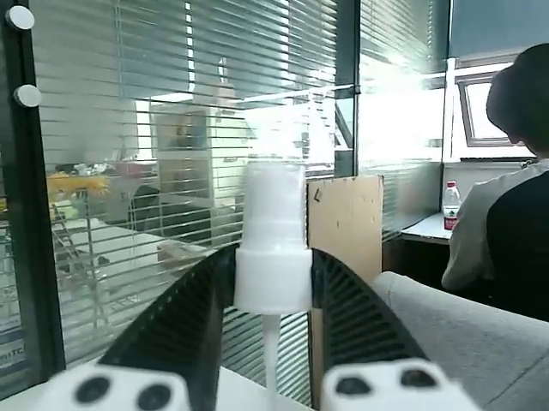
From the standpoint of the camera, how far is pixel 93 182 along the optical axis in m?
0.648

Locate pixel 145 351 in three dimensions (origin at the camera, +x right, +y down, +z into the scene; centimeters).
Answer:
(-3.0, 3.2, 8.5)

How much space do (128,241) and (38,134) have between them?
0.787ft

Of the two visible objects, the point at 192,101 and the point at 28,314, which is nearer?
the point at 28,314

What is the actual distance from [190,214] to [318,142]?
0.495 meters

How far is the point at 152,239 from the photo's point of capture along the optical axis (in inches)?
29.48

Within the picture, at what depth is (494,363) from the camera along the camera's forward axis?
0.366 m

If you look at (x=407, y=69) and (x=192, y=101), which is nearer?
(x=192, y=101)

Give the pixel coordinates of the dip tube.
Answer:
[270,359]

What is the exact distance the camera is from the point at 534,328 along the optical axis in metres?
0.341

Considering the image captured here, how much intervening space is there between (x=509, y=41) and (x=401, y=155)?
2.527 feet

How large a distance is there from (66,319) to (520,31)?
2.016 m

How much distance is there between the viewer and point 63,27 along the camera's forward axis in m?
0.577

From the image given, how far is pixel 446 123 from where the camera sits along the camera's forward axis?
1.959 meters

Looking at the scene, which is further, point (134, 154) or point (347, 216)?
point (347, 216)

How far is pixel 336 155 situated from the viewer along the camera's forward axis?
1.215m

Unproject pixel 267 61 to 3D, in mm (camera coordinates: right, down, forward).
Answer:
(-34, -350, 936)

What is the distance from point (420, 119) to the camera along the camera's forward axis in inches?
67.52
